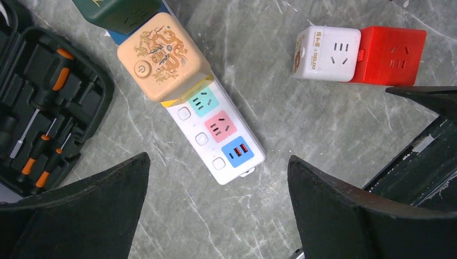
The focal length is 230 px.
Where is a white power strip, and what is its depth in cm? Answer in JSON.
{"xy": [208, 118], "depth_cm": 31.5}
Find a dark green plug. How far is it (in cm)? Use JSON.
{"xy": [119, 15], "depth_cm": 20.2}
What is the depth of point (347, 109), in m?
0.320
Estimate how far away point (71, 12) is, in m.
0.336
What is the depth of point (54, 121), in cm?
35.0
